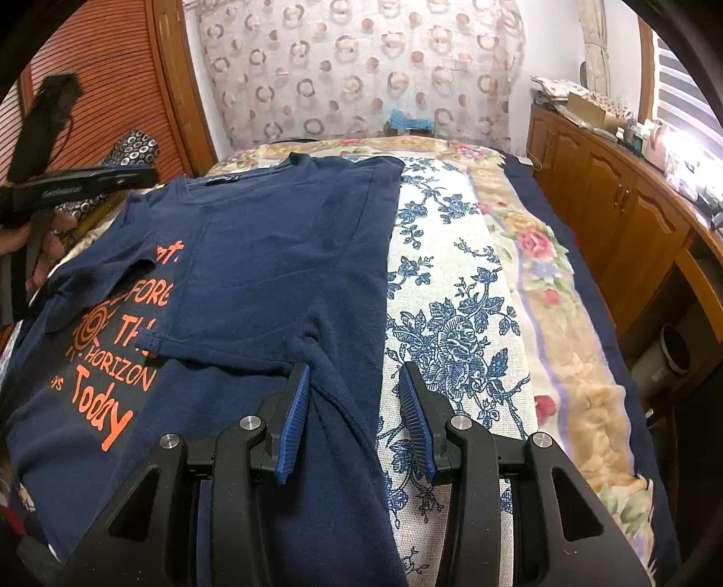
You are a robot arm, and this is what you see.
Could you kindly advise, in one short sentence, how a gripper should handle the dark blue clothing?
Pinch a edge of the fabric gently and lift it slowly so it doesn't snag or stretch.

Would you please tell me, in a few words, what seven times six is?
It is forty-two.

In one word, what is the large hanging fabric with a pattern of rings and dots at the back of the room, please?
Curtain

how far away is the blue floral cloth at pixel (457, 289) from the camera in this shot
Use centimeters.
The depth is 16.2 cm.

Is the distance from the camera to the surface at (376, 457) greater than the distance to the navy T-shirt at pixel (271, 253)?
No

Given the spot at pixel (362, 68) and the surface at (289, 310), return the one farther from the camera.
The spot at pixel (362, 68) is the more distant one.

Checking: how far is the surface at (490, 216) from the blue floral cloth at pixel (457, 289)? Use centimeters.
Around 65.3 cm, point to point.

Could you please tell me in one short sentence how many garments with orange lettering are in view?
There is one garment with orange lettering.

